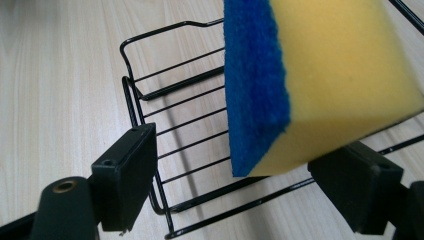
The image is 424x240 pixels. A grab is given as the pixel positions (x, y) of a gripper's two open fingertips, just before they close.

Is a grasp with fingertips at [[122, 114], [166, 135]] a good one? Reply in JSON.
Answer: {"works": true}

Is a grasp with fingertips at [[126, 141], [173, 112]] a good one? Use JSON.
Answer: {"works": true}

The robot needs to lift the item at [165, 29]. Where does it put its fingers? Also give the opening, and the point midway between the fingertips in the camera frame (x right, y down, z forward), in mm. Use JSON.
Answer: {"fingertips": [[136, 137], [166, 43]], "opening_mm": 88, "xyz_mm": [-49, -28, 179]}

